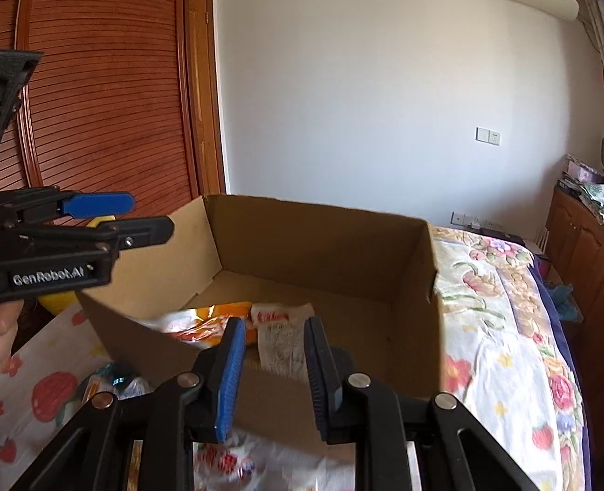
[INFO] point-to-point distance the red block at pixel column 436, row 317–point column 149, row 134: not in the image
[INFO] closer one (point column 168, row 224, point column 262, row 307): point column 168, row 224
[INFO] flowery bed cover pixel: column 502, row 362
